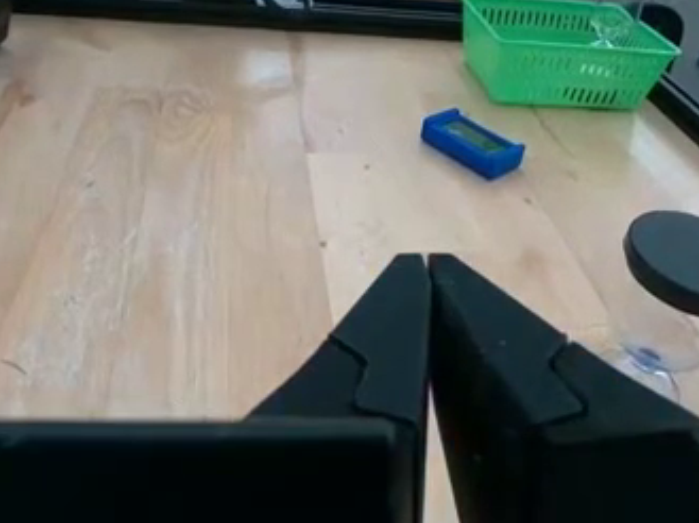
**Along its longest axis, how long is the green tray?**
approx. 16.0 cm

